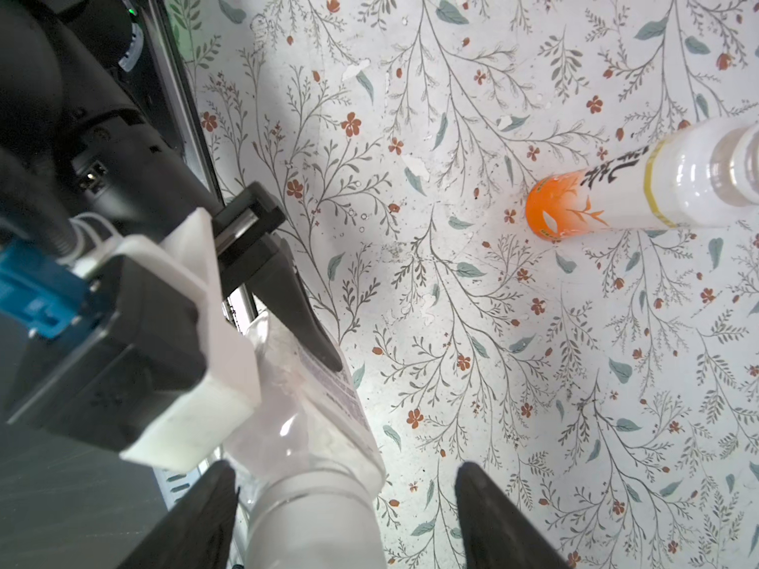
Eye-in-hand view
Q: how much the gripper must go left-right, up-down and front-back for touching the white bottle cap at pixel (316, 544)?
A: left 8 millimeters; down 3 millimeters; back 13 millimeters
